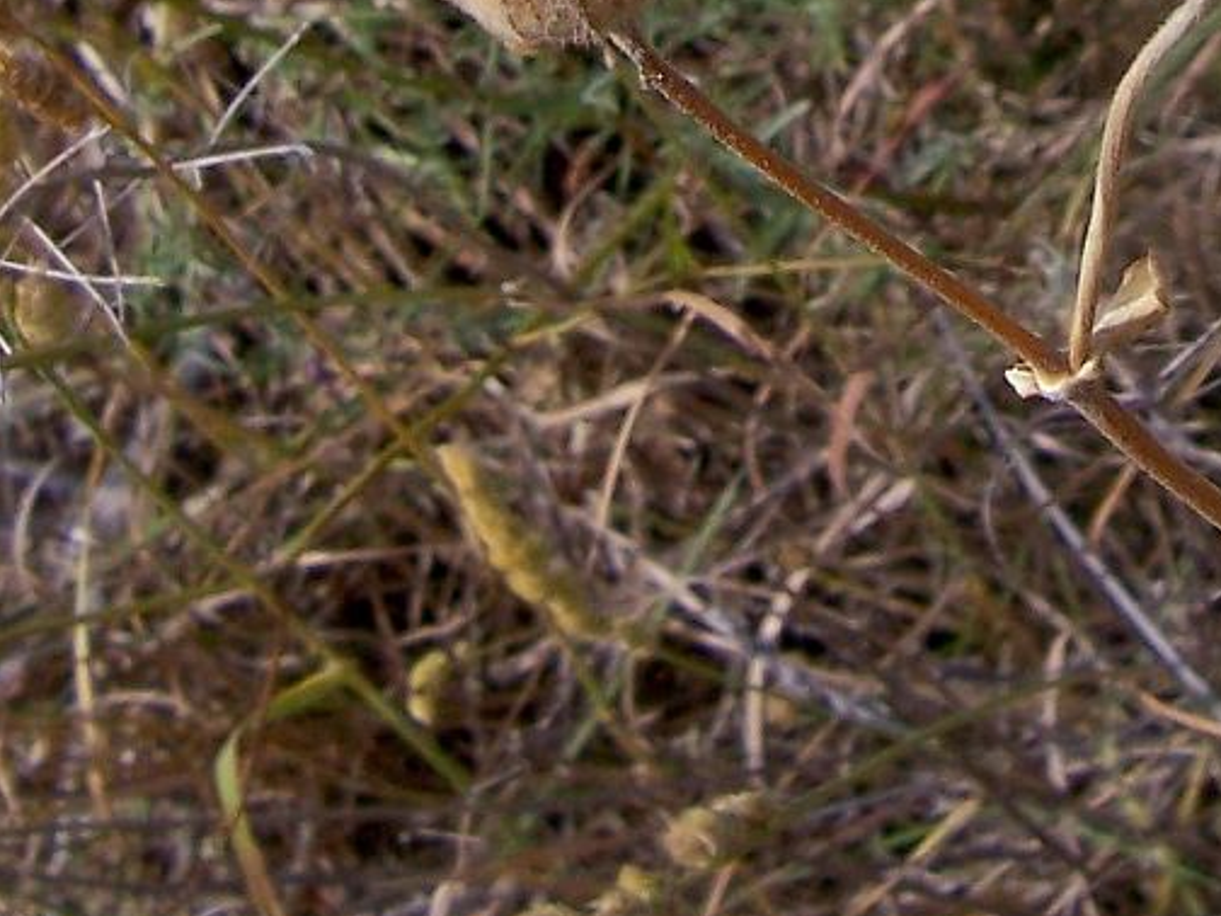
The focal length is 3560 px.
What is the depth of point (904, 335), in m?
0.29
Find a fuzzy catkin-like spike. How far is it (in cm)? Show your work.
Position in the image: (517, 548)
Opposite edges: (439, 449), (592, 638)
Apparent size = √((592 - 439)² + (638 - 449)²) = 243 px
Physical size ≈ 1.5 cm
Distance = focal length · physical size / apparent size = 3560 · 1.5 / 243 = 22.0 cm
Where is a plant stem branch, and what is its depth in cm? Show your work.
Position in the image: (832, 202)
Opposite edges: (614, 42), (1055, 367)
Apparent size = √((1055 - 614)² + (367 - 42)²) = 548 px
Physical size ≈ 2.5 cm
Distance = focal length · physical size / apparent size = 3560 · 2.5 / 548 = 16.2 cm
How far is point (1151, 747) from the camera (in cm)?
27.0
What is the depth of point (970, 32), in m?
0.31
